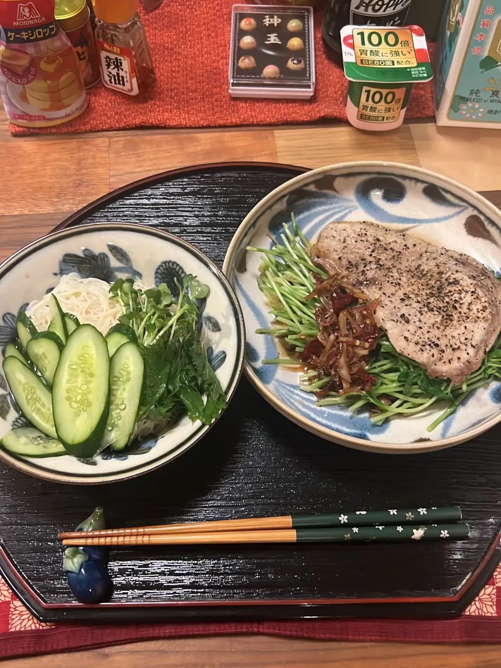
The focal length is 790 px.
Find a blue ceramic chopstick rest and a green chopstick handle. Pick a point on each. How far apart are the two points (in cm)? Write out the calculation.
Blue ceramic chopstick rest: at (88, 565), depth ~ 40.8 cm
Green chopstick handle: at (384, 534), depth ~ 42.2 cm
Offset in the image plane ~ 15.6 cm
Depth offset = 42.2 - 40.8 = 1.4 cm
Distance = sqrt(offset in the image plane**2 + depth offset**2) = sqrt(15.6**2 + 1.4**2) = 15.7 cm
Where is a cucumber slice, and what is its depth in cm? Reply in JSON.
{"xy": [81, 391], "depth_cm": 40.4}
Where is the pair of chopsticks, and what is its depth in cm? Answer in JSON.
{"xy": [289, 529], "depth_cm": 42.3}
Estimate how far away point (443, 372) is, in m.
0.46
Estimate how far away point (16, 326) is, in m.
0.45
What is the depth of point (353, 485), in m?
0.44
